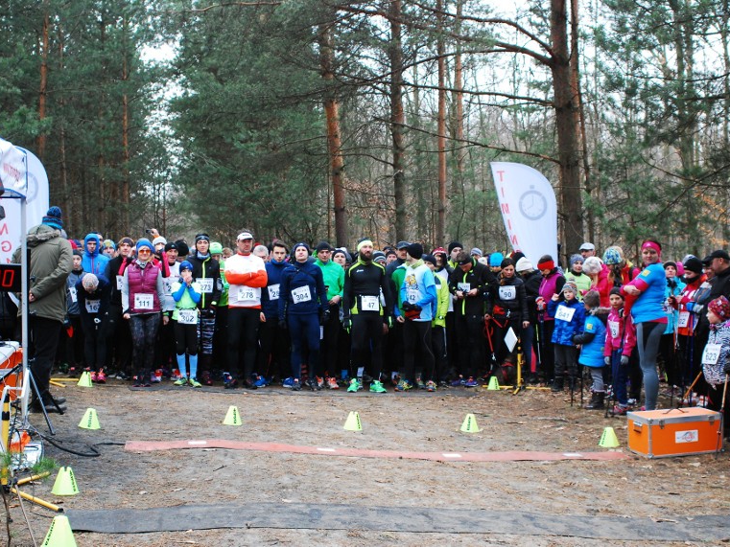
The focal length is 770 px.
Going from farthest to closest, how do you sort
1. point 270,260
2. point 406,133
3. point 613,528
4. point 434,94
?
1. point 434,94
2. point 406,133
3. point 270,260
4. point 613,528

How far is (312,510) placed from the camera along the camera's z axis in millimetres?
5742

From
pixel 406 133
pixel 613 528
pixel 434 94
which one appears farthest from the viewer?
pixel 434 94

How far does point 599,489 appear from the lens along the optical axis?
684cm

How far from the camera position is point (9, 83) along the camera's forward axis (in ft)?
64.6

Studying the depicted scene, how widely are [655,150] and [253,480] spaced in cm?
1068

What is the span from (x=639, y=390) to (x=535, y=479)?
12.9 feet

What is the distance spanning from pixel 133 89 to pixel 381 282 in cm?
2001

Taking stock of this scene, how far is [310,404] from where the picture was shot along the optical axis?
1070 centimetres

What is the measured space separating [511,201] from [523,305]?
1.98m

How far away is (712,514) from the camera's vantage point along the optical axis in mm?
6084

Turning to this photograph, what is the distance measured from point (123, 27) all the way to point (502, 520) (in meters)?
27.1

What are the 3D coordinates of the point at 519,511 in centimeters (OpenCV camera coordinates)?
(121, 186, 601)

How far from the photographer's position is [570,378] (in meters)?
11.2

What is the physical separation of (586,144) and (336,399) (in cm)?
1973

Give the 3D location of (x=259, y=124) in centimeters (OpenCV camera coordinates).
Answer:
(-340, -482, 2477)

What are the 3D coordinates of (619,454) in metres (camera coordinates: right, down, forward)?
(2.70, 1.92, 8.12)

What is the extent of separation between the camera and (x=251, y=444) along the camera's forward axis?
309 inches

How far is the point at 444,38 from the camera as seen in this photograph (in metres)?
14.2

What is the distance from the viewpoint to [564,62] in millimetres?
14652

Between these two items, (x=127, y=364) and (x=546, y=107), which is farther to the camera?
(x=546, y=107)

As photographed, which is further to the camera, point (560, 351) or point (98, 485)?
point (560, 351)

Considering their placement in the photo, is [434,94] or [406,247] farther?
[434,94]
